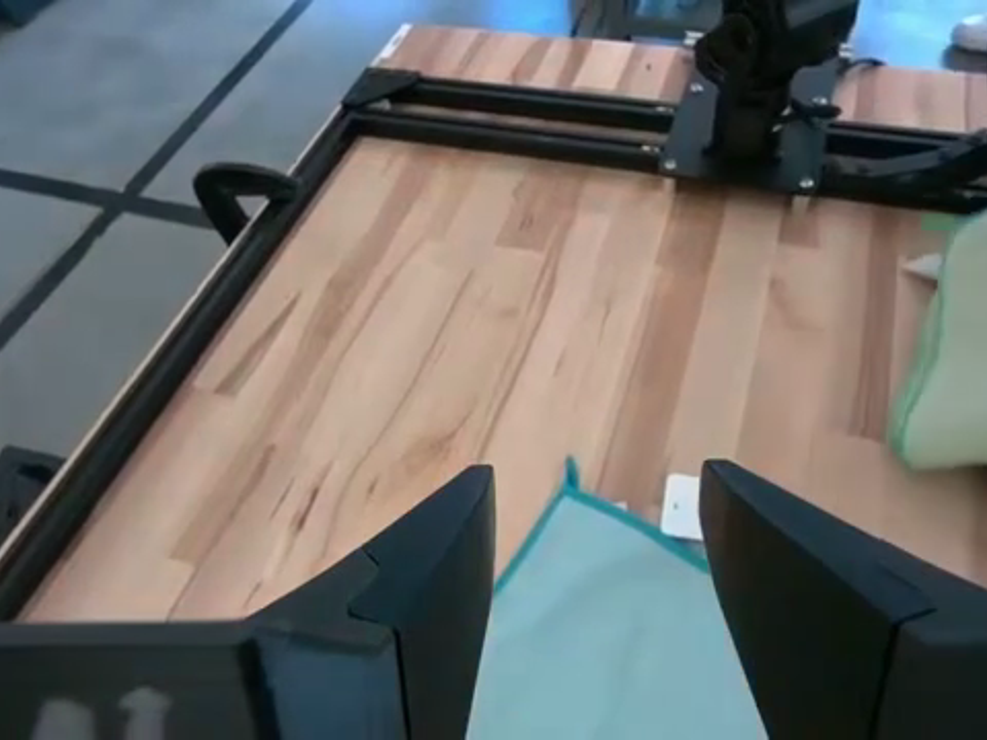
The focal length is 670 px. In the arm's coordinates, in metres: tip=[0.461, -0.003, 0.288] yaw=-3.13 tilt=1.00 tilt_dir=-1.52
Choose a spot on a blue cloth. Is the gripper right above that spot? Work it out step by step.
Blue cloth: pixel (599, 617)
Where the gripper would land: below the picture
Error right in the picture ≈ 0.005 m
Error up in the picture ≈ 0.068 m
Picture right, in the arm's axes = (cos(yaw), sin(yaw)) = (cos(-3.13), sin(-3.13)) = (-1.000, -0.012)
Picture up, in the arm's axes = (-sin(yaw), cos(yaw)) = (0.012, -1.000)
Move = error right × picture right + error up × picture up = 0.005 × (-1.000, -0.012) + 0.068 × (0.012, -1.000) = (-0.004, -0.068) m
New position = tip + move = (0.461, -0.003) + (-0.004, -0.068) = (0.457, -0.071) m
Distance to move = √((-0.004)² + (-0.068)²) = 0.068 m
Lined up (within 0.02 m)? 0.068 ≥ 0.02, so no
